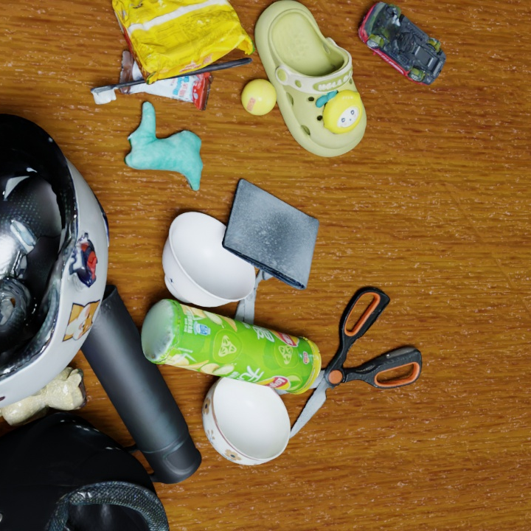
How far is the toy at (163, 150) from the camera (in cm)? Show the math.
Opposite edges: (128, 137), (202, 164)
Real size across the view: about 8.8 cm
Size in the image = sqrt((202 - 128)^2 + (164 - 137)^2) = 79 px
Focal length: about 680 px
Distance = focal length * real size / size in the image = 680 * 8.8 / 79 = 75.7 cm
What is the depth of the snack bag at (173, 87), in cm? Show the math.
Opposite edges: (120, 71), (210, 90)
Real size across the view: about 10.0 cm
Size in the image = sqrt((210 - 120)^2 + (90 - 71)^2) = 92 px
Distance = focal length * real size / size in the image = 680 * 10.0 / 92 = 73.9 cm
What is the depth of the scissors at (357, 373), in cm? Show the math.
Opposite edges: (361, 288), (295, 434)
Real size across the view: about 21.0 cm
Size in the image = sqrt((361 - 295)^2 + (434 - 288)^2) = 160 px
Distance = focal length * real size / size in the image = 680 * 21.0 / 160 = 89.2 cm
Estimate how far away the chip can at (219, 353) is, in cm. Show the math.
Opposite edges: (141, 325), (320, 371)
Real size across the view: about 21.3 cm
Size in the image = sqrt((320 - 141)^2 + (371 - 325)^2) = 185 px
Distance = focal length * real size / size in the image = 680 * 21.3 / 185 = 78.3 cm
